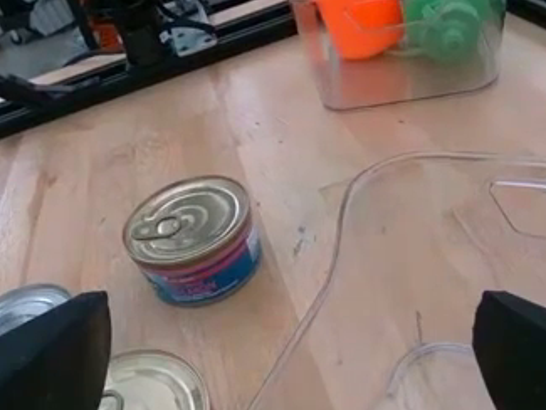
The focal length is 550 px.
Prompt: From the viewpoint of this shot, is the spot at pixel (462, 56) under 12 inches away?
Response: no

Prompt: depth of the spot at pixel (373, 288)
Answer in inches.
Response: around 12.4 inches

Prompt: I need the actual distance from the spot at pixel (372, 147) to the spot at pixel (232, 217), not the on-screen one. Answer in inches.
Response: around 6.0 inches

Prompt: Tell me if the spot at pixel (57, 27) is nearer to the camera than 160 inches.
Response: yes

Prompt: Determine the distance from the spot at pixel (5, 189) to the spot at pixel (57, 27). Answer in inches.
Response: around 115.9 inches

